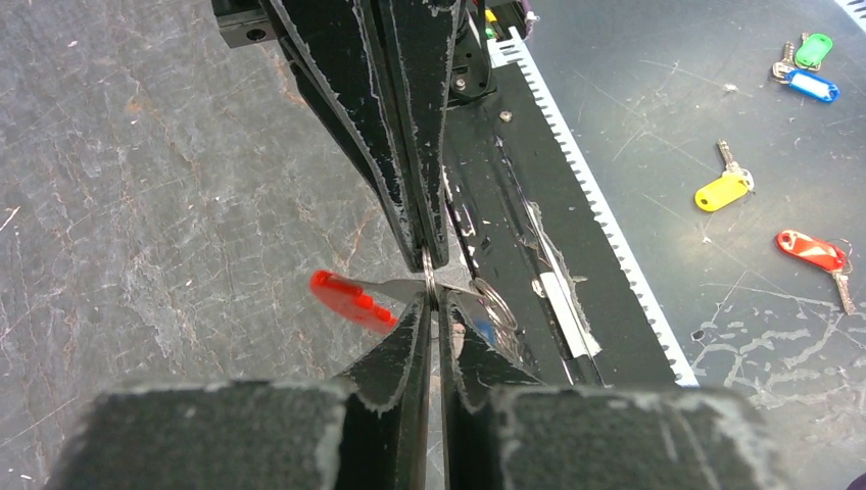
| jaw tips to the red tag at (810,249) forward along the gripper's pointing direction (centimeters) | 14 |
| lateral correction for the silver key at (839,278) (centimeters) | 32 to the right |
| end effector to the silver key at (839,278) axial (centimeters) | 12 |
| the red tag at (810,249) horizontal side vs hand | right |
